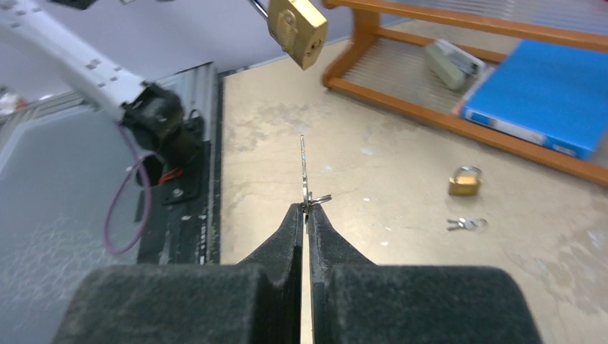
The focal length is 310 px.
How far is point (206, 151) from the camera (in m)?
0.577
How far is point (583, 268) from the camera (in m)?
0.337
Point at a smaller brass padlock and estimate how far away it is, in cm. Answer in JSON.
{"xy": [465, 180], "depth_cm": 39.5}
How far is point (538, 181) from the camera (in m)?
0.404
